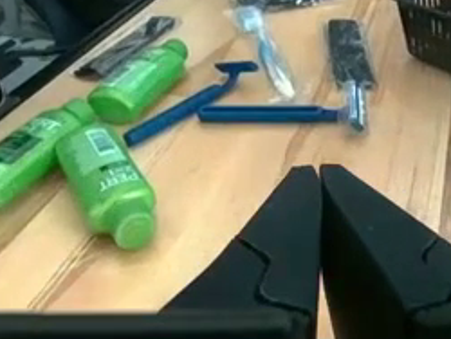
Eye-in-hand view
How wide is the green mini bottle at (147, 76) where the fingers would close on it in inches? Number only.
1.4

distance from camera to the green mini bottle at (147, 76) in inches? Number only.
16.8

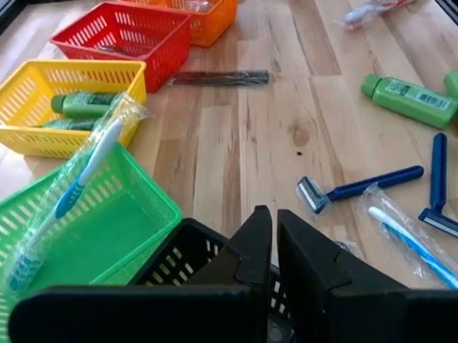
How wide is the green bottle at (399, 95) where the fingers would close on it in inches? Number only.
1.3

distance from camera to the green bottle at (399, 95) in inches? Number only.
12.9

